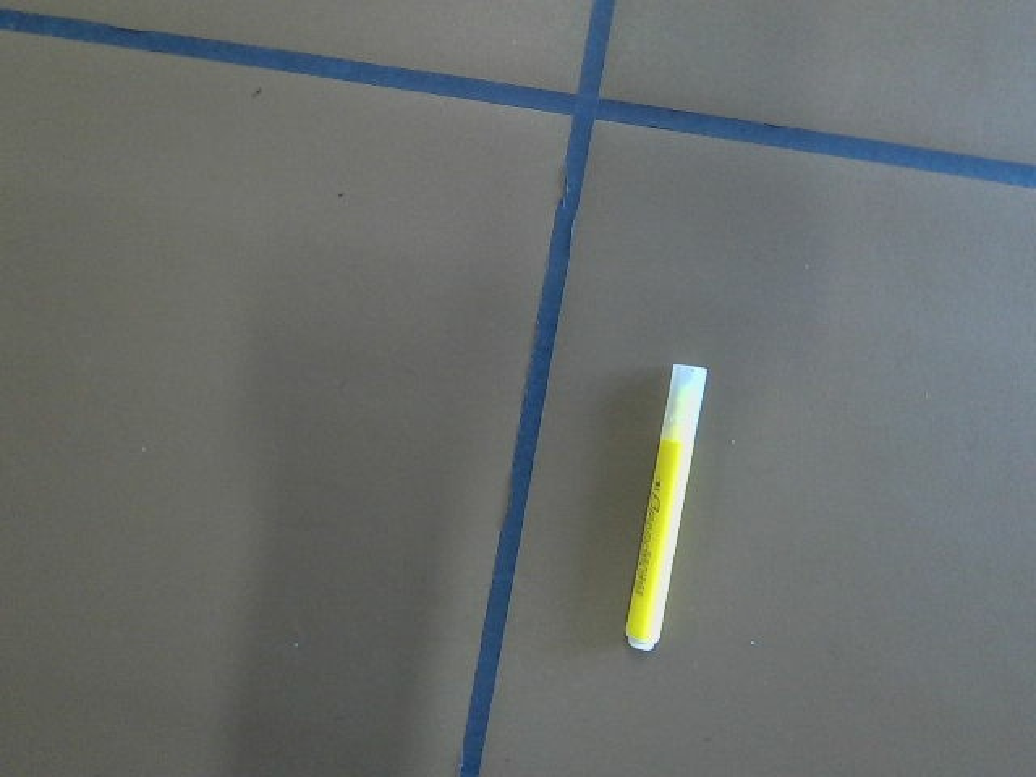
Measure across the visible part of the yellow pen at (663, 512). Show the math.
Physical size: about 13.2 cm
Edge pixels: (639, 647), (690, 365)
Size in the image = sqrt((690 - 639)^2 + (647 - 365)^2) = 287 px
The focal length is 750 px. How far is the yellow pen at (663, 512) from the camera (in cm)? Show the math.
Depth = focal length * physical size / size in the image = 750 * 13.2 / 287 = 34.5 cm
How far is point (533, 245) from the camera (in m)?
0.358
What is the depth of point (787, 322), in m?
0.353
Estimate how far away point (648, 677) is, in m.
0.355
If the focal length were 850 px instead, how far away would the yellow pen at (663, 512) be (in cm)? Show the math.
Depth = focal length * physical size / size in the image = 850 * 13.2 / 287 = 39.1 cm
